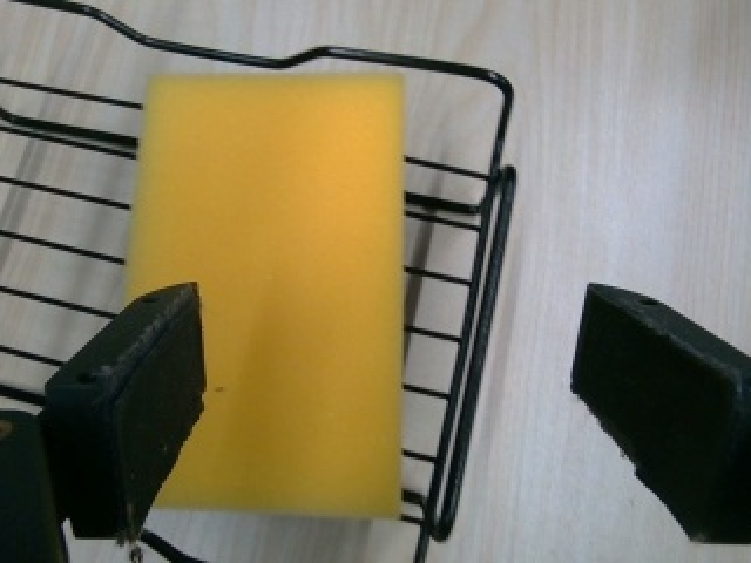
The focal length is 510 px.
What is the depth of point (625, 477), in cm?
17.3
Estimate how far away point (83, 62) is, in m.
0.214
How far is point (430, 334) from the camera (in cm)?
18.3
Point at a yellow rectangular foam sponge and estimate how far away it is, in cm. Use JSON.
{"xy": [266, 224], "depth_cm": 12.6}
